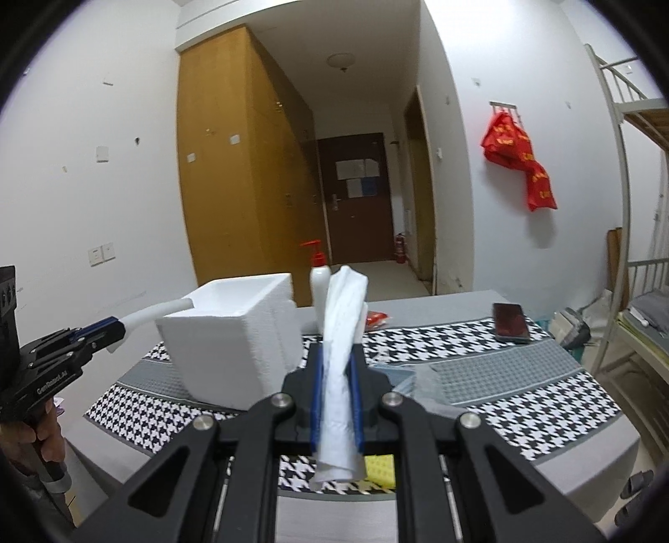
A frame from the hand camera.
What distance separates the spot at (193, 189) from the camera?
Answer:
The spot at (193, 189) lies at roughly 148.3 centimeters from the camera.
The spot at (260, 130) from the spot at (132, 278), distance?
Answer:
The estimated distance from the spot at (132, 278) to the spot at (260, 130) is 128.3 centimeters.
Let me know whether the spot at (238, 196) is farther from the camera than 60 centimeters. (yes/no)
Answer:
yes
